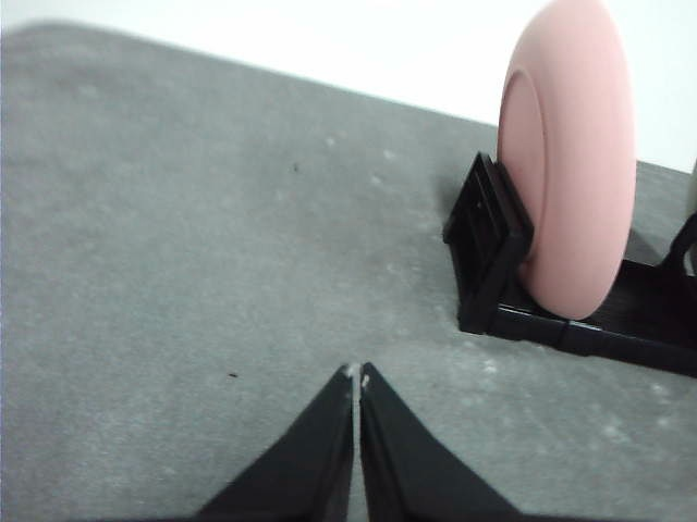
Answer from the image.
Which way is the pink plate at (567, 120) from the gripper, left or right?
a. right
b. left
a.
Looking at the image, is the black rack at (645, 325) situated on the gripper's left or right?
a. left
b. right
b.
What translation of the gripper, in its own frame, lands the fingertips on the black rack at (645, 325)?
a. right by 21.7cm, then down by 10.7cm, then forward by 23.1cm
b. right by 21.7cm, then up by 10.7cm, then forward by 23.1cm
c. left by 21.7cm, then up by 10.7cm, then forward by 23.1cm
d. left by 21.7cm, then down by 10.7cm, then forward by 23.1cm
a.
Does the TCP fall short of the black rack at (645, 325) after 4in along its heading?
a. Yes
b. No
a.
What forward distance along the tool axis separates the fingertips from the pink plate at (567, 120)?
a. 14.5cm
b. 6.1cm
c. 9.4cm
a.
